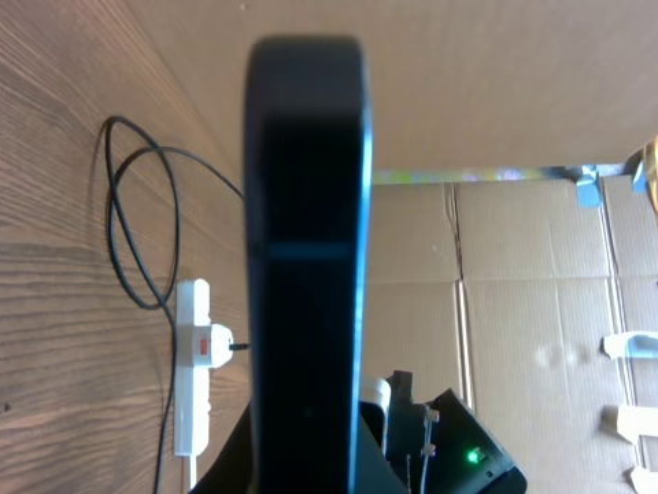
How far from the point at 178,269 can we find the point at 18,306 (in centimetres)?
27.3

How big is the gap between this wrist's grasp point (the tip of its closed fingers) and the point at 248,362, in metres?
0.85

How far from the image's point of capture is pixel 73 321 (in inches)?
12.90

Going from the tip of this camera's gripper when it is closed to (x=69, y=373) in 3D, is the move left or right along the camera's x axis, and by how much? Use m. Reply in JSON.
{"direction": "left", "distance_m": 0.187}

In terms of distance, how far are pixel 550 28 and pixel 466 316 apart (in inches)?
21.98

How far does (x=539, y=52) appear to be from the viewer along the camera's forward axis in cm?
56.0

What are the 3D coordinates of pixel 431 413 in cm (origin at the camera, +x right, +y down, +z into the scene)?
(6.3, 10.3, 27.6)

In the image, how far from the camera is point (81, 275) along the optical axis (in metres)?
0.34

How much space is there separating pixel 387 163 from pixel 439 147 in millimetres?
115

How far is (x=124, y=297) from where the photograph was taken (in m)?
0.41

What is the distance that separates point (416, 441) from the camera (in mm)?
264

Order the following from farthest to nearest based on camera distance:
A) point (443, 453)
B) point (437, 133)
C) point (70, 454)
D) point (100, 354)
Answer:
point (437, 133)
point (100, 354)
point (70, 454)
point (443, 453)

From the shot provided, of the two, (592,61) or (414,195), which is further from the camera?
(414,195)

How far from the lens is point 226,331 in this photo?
21.36 inches

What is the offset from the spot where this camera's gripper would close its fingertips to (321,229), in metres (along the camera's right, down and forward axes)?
(0.004, -0.036, -0.043)

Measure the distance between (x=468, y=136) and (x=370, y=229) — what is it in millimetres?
280

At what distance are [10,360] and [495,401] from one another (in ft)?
2.76

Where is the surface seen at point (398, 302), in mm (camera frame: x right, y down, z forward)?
(142, 115, 928)

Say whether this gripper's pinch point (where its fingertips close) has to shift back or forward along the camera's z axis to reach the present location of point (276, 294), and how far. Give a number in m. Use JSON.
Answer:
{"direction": "back", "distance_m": 0.041}

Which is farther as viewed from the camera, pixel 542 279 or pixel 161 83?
pixel 542 279

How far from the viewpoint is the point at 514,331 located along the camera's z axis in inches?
35.57

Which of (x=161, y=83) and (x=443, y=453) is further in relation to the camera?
(x=161, y=83)

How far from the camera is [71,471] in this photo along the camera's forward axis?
12.51 inches

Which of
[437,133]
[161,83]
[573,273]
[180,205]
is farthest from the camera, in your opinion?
[573,273]

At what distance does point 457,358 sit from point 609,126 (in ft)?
1.62

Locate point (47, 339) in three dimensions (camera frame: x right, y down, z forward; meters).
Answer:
(-0.194, 0.064, 0.297)

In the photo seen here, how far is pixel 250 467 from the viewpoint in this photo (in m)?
0.07
